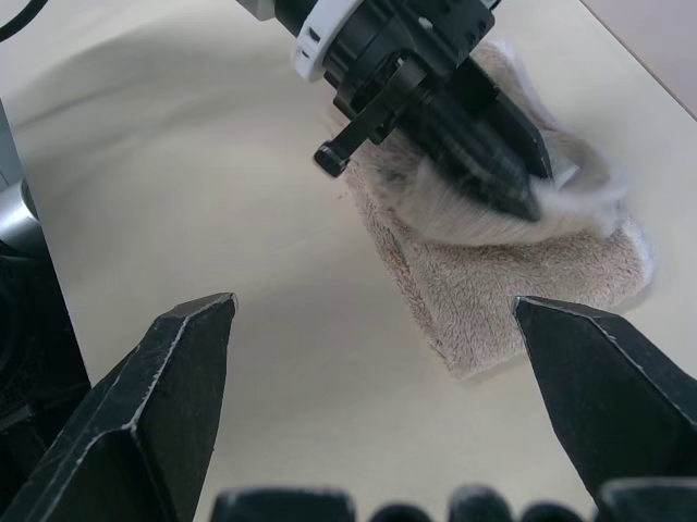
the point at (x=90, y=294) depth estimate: 234 millimeters.
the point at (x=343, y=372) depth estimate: 212 millimeters.
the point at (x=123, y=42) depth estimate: 289 millimeters.
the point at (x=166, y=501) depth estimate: 62 millimeters.
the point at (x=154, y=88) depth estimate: 276 millimeters.
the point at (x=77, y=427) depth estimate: 56 millimeters.
